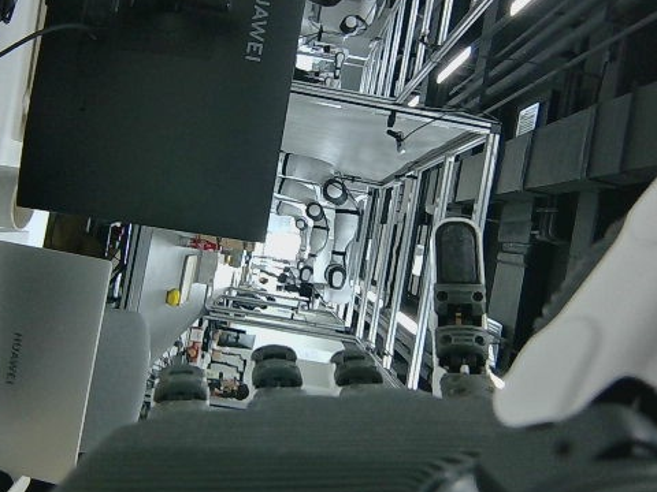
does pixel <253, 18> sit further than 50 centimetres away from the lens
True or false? true
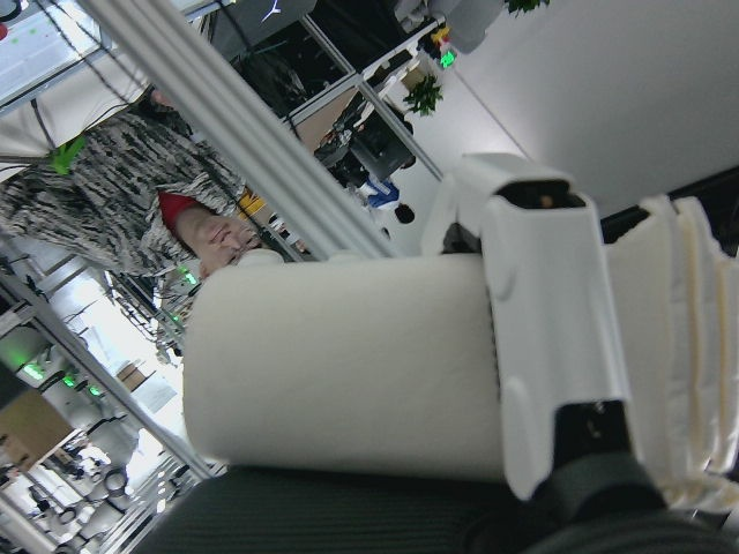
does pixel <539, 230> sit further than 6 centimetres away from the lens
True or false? true
